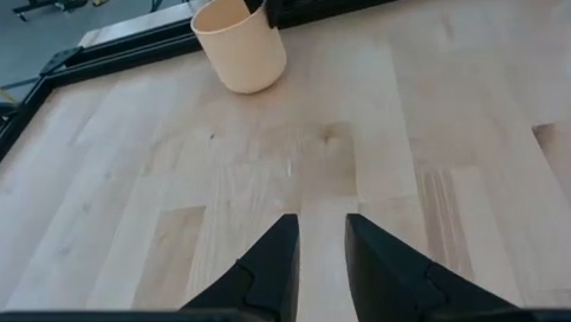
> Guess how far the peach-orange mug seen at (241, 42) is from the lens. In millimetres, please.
394 mm.
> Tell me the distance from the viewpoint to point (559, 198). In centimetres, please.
It's 25.9 cm away.
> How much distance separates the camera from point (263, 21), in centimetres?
It's 39.4 cm away.
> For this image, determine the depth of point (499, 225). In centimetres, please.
It's about 25.9 cm away.
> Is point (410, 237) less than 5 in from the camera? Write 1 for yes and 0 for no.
0
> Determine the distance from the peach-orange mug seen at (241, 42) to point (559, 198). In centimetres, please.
30.7 cm or so.
